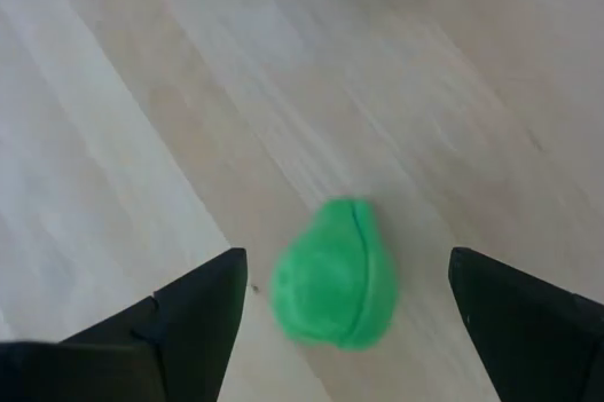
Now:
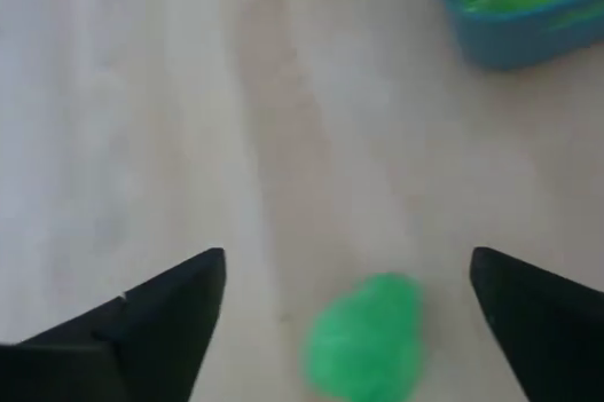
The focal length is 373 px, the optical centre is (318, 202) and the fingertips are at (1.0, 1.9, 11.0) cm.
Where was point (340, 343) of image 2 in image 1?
[302, 287]
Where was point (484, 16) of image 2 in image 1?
out of view
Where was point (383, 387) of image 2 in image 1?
[357, 322]
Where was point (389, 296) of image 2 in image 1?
[342, 221]
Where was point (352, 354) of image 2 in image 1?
[317, 295]
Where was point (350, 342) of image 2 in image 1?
[312, 283]
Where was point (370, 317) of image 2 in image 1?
[328, 247]
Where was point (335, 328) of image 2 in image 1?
[293, 271]
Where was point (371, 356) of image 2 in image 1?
[338, 292]
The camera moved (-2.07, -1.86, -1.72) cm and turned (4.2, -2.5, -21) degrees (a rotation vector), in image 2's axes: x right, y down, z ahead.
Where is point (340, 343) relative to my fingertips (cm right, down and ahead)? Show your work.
In image 1: (302, 287)
Lens distortion: small
Without the rotation = (302, 287) rotated by (-4.2, 2.5, 21) degrees = (283, 307)
Disparity in x = 283 − 340 = -57 px
Pixels from centre = 283 − 318 = -35 px
Depth = (focal length × move right − pixels from centre × move ahead) / disparity = (373 × (-2.07) − (-35) × (-1.72)) / (-57) = (-772.11 − 60.2) / (-57) = -832.31 / (-57) = 14.6 cm
Right of the camera = (x − centre x) × depth / focal length = (340 − 318) × 14.6 / 373 = 0.9 cm
Down from the camera = (y − centre y) × depth / focal length = (343 − 202) × 14.6 / 373 = 5.5 cm
From the fingertips = (right, down, depth) − fingertips = (0.9, 5.5, 14.6) − (1.0, 1.9, 11.0) = (-0.1, 3.6, 3.6) cm
Between the fingers? no
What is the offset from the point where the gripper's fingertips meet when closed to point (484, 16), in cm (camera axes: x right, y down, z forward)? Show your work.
In image 1: out of view, so can't triangulate
Depth by eye ≈ 13.3 cm
Right of the camera = (x − centre x) × depth / focal length = (484 − 318) × 13.3 / 373 = 5.9 cm
Down from the camera = (y − centre y) × depth / focal length = (16 − 202) × 13.3 / 373 = -6.6 cm
From the fingertips = (right, down, depth) − fingertips = (5.9, -6.6, 13.3) − (1.0, 1.9, 11.0) = (4.9, -8.5, 2.3) cm
Between the fingers? no
